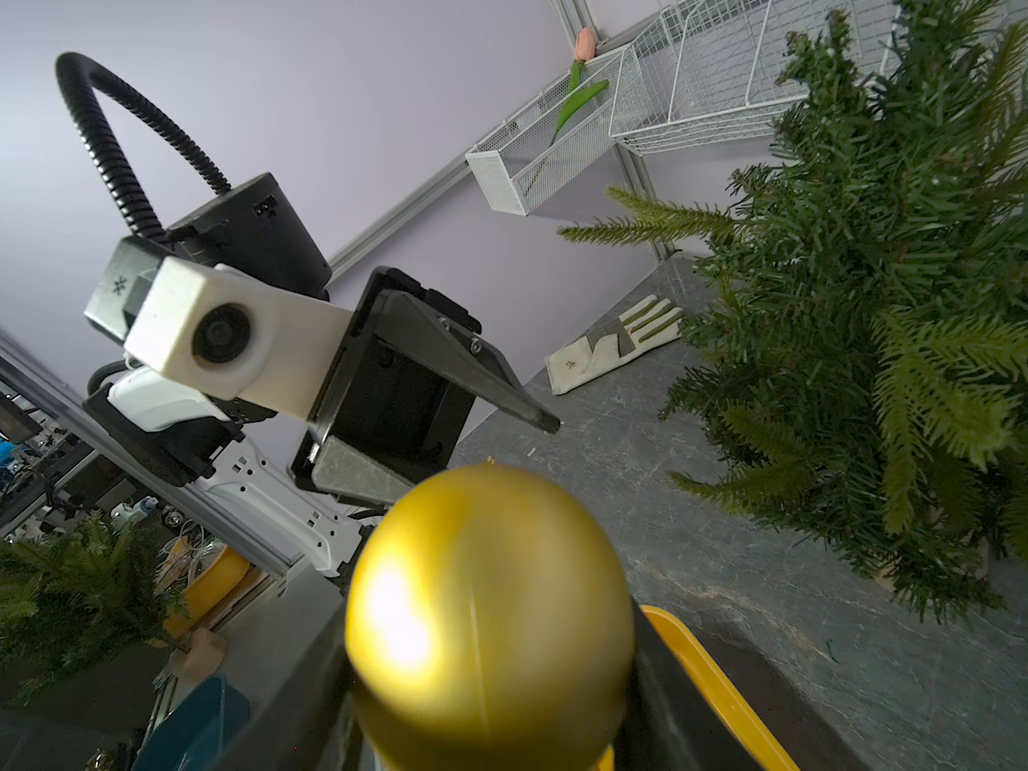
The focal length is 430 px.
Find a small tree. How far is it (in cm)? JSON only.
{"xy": [76, 605], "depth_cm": 66.1}
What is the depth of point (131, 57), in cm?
59.1
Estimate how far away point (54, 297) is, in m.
0.64
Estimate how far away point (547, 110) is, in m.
0.76
